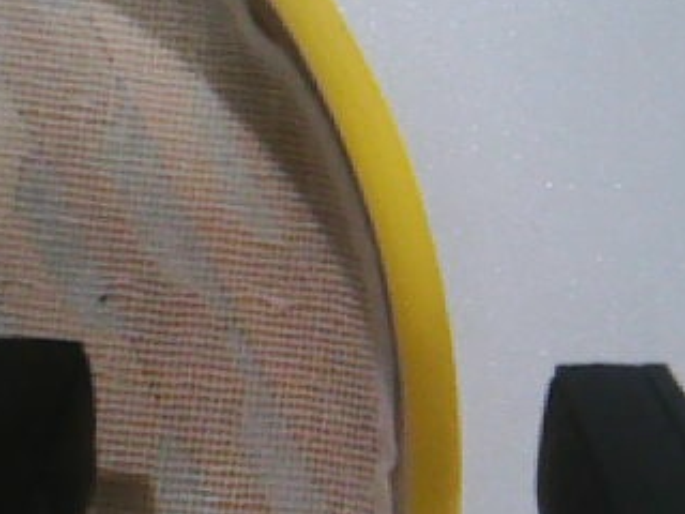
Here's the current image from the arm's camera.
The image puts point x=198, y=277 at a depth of 157 millimetres.
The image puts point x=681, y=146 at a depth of 191 millimetres.
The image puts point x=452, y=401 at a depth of 144 millimetres.
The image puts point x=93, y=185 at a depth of 157 millimetres.
